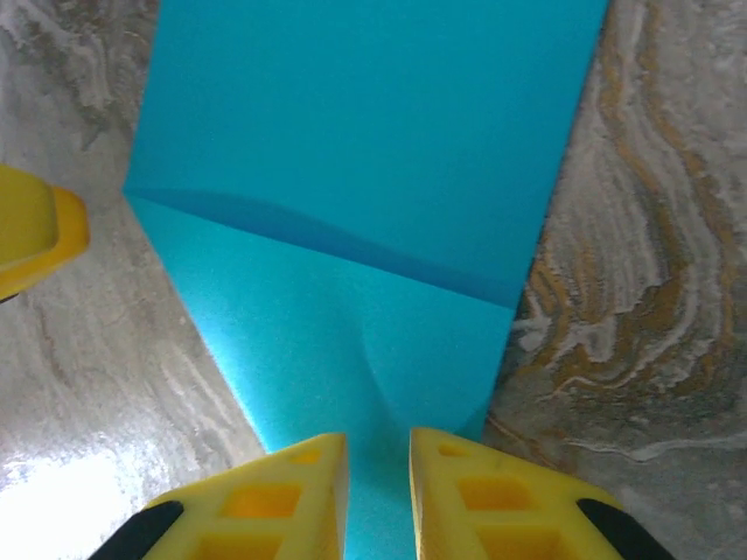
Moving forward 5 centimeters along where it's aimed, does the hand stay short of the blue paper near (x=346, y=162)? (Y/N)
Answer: N.
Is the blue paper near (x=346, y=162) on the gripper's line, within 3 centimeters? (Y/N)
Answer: N.
